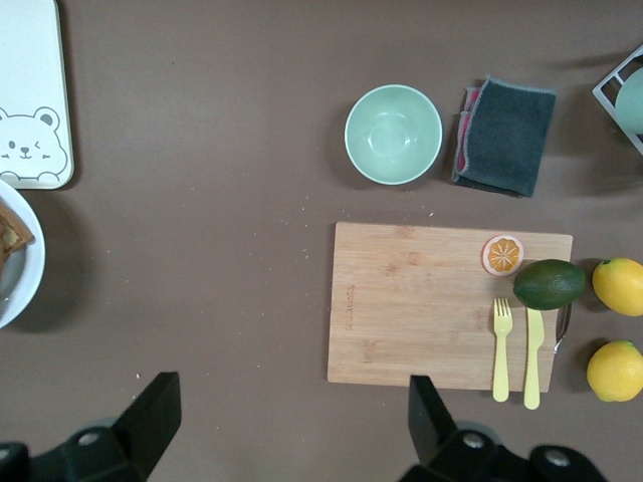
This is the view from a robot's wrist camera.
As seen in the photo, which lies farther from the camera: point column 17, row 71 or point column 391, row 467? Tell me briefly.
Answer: The more distant is point column 391, row 467.
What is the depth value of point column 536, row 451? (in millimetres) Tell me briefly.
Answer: Close to 100 mm.
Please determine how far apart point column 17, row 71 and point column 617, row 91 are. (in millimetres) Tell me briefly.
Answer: ~800 mm
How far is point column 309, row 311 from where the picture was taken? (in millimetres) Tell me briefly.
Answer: 569 mm.
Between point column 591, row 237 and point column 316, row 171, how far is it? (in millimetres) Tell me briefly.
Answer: About 397 mm, straight-line.
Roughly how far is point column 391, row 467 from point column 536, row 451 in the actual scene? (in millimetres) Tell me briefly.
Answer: Looks like 594 mm.
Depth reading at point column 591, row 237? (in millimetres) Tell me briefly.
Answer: About 542 mm from the camera.
